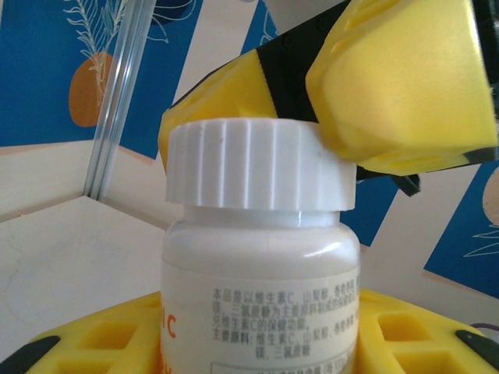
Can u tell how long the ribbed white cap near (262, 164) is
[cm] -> ~3.7 centimeters
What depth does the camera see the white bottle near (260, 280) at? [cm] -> ~4.9 centimeters
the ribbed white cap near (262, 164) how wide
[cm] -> ~1.6 centimeters
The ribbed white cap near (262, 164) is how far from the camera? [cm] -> ~5.4 centimeters
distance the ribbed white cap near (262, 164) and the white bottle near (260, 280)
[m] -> ~0.020 meters
